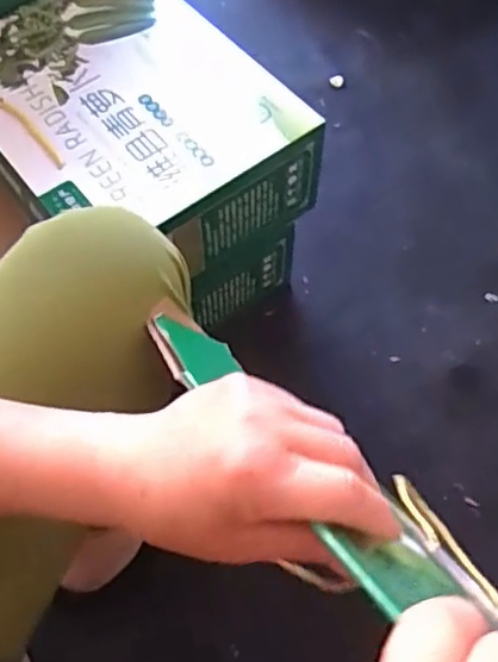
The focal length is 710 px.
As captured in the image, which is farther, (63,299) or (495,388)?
(495,388)

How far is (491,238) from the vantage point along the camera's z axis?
95.2cm

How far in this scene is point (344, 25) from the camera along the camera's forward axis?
1.116 m

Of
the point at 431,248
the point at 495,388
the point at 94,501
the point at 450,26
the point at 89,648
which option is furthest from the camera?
the point at 450,26

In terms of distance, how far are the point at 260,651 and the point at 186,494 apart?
51.0 cm

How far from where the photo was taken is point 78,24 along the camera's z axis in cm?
76.3

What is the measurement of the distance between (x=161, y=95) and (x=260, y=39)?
1.771 feet

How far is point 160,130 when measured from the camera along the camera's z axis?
2.260ft

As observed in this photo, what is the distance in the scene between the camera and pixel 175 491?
0.302 m

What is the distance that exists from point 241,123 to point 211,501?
48.0 cm

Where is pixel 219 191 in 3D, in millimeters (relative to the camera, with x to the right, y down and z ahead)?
(-28, -131, 655)

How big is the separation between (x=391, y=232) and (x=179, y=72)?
37.9 centimetres

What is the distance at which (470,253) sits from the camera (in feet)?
3.086

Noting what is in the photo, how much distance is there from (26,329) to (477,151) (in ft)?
2.529

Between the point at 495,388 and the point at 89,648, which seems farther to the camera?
the point at 495,388

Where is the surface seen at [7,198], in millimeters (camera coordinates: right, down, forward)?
(-288, -159, 821)

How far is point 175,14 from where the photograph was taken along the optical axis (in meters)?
0.769

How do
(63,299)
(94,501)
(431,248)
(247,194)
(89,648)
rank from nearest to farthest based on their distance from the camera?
(94,501) → (63,299) → (247,194) → (89,648) → (431,248)

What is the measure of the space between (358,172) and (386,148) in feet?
0.200

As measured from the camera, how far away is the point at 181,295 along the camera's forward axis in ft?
1.543

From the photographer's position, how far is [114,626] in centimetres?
77.4

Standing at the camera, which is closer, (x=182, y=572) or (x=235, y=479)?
(x=235, y=479)

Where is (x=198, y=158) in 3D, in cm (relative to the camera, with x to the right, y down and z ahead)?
(-4.9, -16.6, 67.0)
